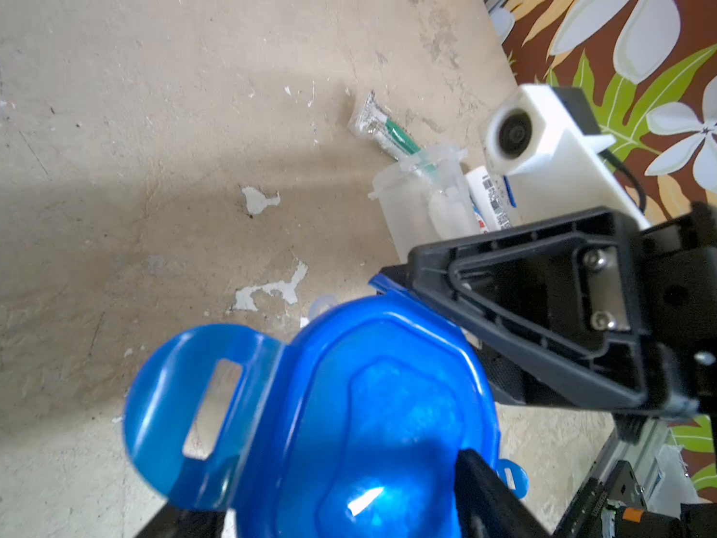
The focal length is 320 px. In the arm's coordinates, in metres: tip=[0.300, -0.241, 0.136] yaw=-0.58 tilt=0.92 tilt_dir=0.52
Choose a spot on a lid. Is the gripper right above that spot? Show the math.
Lid: pixel (366, 425)
Going straight down, the gripper lands at: (346, 469)
Error right in the image ≈ -0.003 m
Error up in the image ≈ 0.012 m
Image right, in the arm's axes = (cos(yaw), sin(yaw)) = (cos(-0.58), sin(-0.58)) = (0.836, -0.548)
Image up, in the arm's axes = (-sin(yaw), cos(yaw)) = (0.548, 0.836)
Move = error right × image right + error up × image up = -0.003 × (0.836, -0.548) + 0.012 × (0.548, 0.836) = (0.004, 0.012) m
Target = tip + move = (0.300, -0.241) + (0.004, 0.012) = (0.304, -0.229) m
Length of the move = √(0.004² + 0.012²) = 0.013 m
Lined up (within 0.02 m)? 0.013 < 0.02, so yes
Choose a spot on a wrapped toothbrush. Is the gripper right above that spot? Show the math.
Wrapped toothbrush: pixel (385, 128)
Going straight down, the gripper lands at: (346, 469)
Error right in the image ≈ 0.107 m
Error up in the image ≈ 0.249 m
Image right, in the arm's axes = (cos(yaw), sin(yaw)) = (cos(-0.58), sin(-0.58)) = (0.836, -0.548)
Image up, in the arm's axes = (-sin(yaw), cos(yaw)) = (0.548, 0.836)
Move = error right × image right + error up × image up = 0.107 × (0.836, -0.548) + 0.249 × (0.548, 0.836) = (0.226, 0.150) m
Target = tip + move = (0.300, -0.241) + (0.226, 0.150) = (0.526, -0.091) m
Length of the move = √(0.226² + 0.150²) = 0.271 m
Lined up (within 0.02 m)? 0.271 ≥ 0.02, so no
